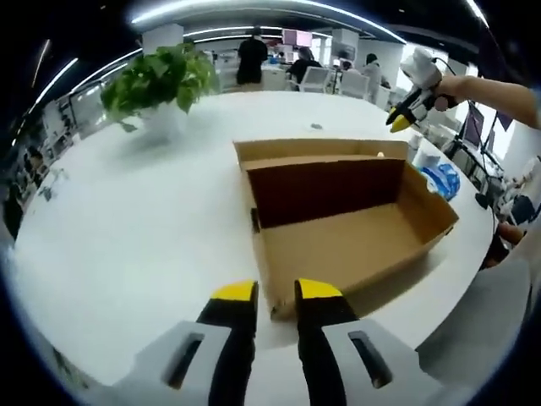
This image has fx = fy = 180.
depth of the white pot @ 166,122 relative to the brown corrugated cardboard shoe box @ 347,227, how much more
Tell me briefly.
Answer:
Estimated 143 millimetres.
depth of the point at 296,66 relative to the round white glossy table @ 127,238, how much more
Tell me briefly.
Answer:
Estimated 1873 millimetres.
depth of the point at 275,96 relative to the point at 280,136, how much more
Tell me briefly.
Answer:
Estimated 360 millimetres.
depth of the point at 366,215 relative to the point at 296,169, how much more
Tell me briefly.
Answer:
Estimated 59 millimetres.
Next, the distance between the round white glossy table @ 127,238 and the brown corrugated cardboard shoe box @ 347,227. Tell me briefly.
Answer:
Close to 365 millimetres.
